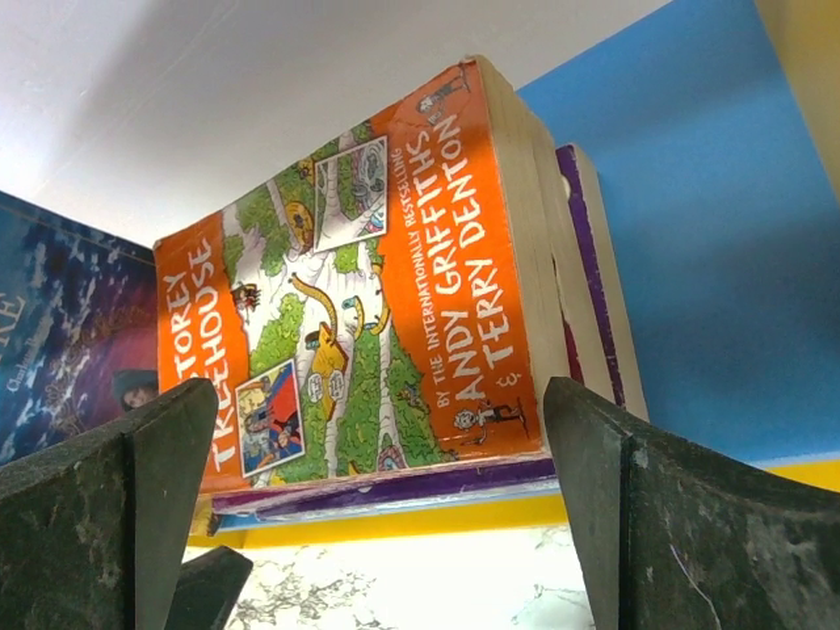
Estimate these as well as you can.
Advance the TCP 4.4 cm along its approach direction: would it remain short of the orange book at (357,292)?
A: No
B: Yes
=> B
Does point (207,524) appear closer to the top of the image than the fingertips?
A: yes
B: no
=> B
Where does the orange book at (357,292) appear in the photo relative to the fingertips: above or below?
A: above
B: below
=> A
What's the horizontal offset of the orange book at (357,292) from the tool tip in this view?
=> Left: 0.8 cm.
